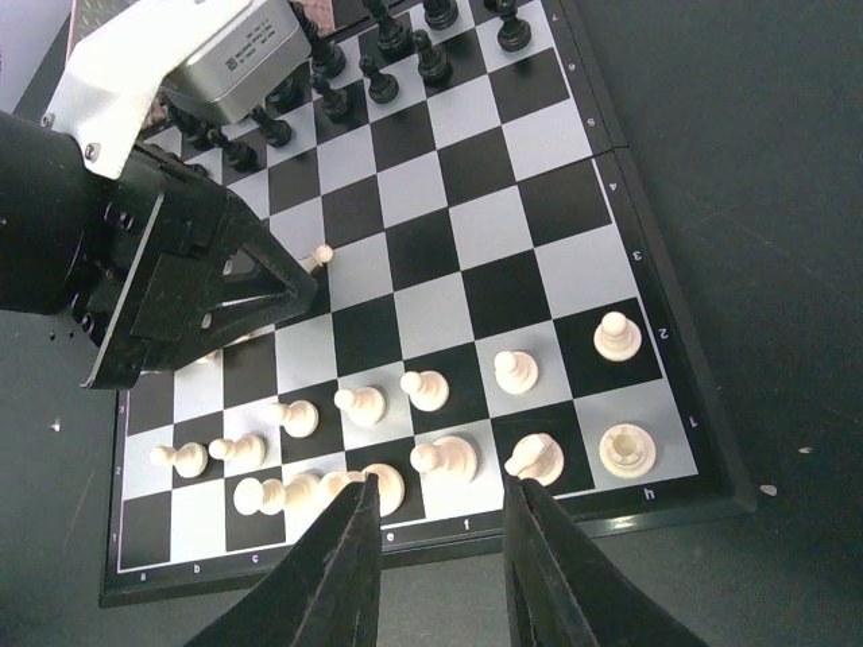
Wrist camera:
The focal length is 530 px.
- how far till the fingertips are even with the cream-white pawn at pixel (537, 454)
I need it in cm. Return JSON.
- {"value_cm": 7.0}
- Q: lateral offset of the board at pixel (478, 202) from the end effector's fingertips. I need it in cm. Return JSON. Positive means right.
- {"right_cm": 1.7}
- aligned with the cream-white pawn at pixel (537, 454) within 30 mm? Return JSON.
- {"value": false}
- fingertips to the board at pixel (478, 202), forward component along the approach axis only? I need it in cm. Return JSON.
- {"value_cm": 15.9}
